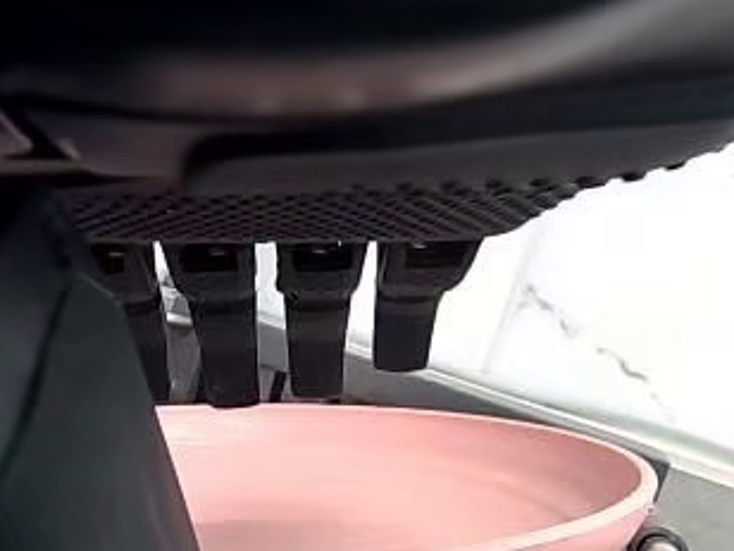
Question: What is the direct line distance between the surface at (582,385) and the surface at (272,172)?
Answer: roughly 403 millimetres

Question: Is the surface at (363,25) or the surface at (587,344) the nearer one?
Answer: The surface at (363,25) is the nearer one.

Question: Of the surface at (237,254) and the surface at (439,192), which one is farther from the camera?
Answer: the surface at (237,254)

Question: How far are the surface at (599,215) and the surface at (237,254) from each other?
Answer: 341 millimetres or so.

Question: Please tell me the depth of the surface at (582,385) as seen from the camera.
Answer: 436 millimetres.

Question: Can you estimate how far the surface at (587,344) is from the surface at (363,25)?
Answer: Approximately 412 millimetres.

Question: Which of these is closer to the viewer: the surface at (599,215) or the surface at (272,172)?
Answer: I'd say the surface at (272,172).

